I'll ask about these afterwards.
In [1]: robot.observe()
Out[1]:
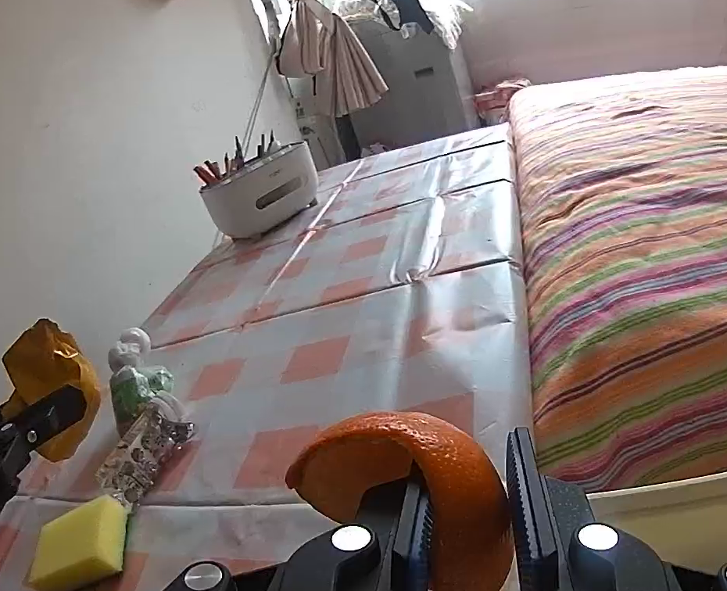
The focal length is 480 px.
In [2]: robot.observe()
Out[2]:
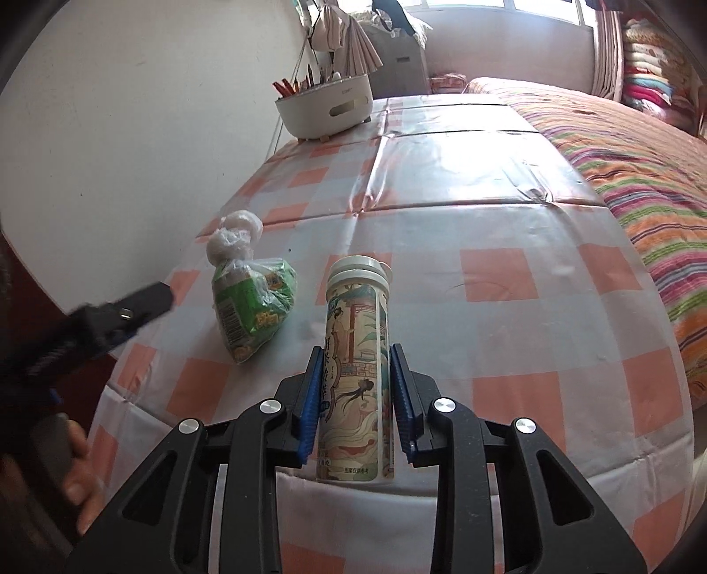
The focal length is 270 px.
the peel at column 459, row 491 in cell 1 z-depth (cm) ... 8.9
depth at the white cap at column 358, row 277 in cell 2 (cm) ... 12.7
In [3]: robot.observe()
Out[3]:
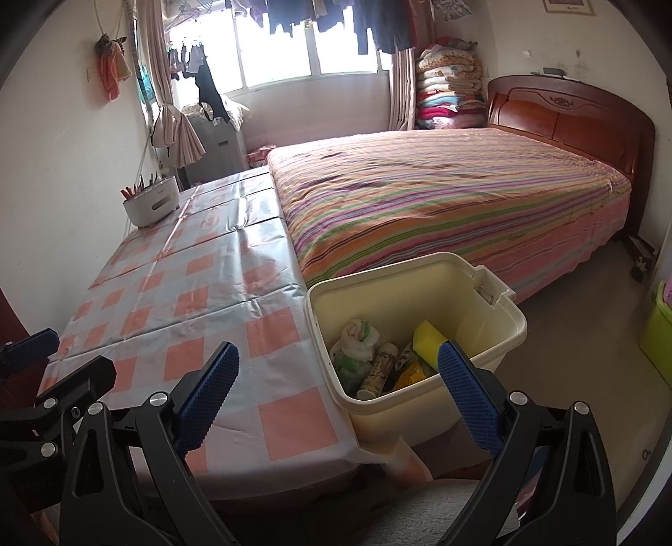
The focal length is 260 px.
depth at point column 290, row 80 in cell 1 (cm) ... 174.8
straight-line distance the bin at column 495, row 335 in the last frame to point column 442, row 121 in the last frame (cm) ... 256.4
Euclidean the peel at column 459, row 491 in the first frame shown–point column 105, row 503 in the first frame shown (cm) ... 31.5
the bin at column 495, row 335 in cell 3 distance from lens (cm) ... 26.4
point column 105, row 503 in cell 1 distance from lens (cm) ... 29.4
